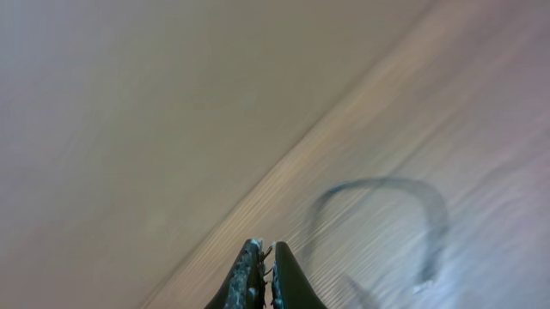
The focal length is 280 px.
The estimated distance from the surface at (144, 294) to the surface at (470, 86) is 66.4 centimetres.
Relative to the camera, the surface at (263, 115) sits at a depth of 45.5 centimetres.
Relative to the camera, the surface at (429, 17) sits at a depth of 46.9 centimetres.
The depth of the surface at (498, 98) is 34.4 centimetres.
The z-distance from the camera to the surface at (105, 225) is 43.2 centimetres.
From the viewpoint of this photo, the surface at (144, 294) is 55.0 centimetres away.
